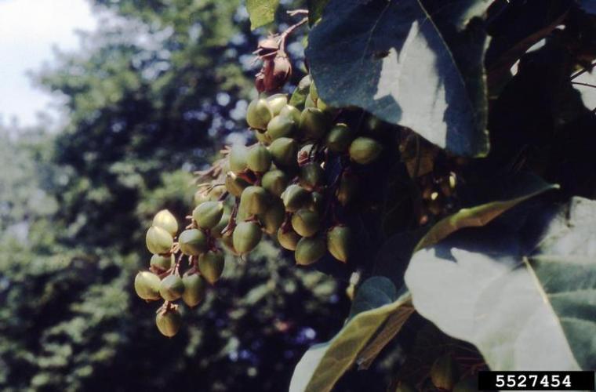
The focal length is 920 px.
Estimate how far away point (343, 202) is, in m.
0.96
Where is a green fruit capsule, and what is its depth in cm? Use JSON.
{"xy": [339, 242], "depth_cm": 93.2}
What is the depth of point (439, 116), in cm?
78.1
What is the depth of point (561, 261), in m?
0.76
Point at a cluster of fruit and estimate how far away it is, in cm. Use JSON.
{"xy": [259, 201], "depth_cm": 90.6}
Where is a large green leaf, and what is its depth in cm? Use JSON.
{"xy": [485, 210], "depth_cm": 75.7}
